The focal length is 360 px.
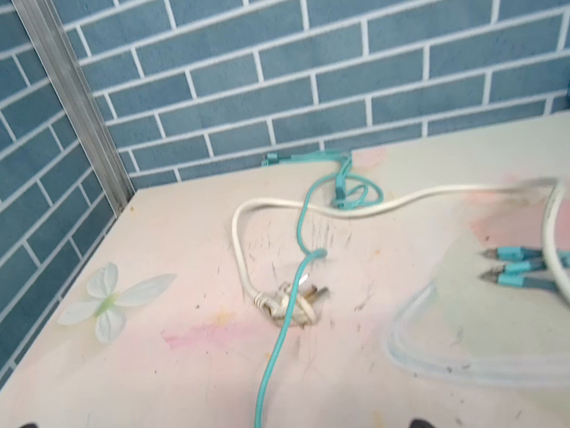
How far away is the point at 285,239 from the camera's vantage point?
34.3 centimetres

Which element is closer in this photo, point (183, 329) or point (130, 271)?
point (183, 329)

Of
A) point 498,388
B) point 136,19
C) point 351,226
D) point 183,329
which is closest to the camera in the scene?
point 498,388

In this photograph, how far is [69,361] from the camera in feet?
0.895

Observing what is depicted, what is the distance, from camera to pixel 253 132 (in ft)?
1.554

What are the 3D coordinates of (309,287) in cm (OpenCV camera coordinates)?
(1.5, 5.3, 28.1)

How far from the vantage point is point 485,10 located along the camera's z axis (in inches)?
16.12

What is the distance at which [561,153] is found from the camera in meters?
0.375

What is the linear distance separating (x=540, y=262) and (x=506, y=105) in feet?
0.825

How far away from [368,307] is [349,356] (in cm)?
4.0

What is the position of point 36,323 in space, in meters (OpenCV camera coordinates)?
(-0.281, 0.116, 0.369)

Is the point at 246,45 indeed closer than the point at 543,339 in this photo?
No

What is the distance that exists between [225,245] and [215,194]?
107 millimetres

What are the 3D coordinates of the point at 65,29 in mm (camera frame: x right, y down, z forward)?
(-262, -206, 399)

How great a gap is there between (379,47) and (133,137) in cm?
32.0

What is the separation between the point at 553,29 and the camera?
42.3 cm

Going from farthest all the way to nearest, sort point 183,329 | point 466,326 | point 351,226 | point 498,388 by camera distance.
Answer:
1. point 351,226
2. point 183,329
3. point 466,326
4. point 498,388

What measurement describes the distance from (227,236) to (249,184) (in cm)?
9.7

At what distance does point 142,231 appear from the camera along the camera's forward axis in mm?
410

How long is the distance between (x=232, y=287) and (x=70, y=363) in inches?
5.67

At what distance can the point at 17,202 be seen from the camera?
37.1cm

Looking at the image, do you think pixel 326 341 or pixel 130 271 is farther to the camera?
pixel 130 271

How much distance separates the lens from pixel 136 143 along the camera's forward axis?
0.478 meters
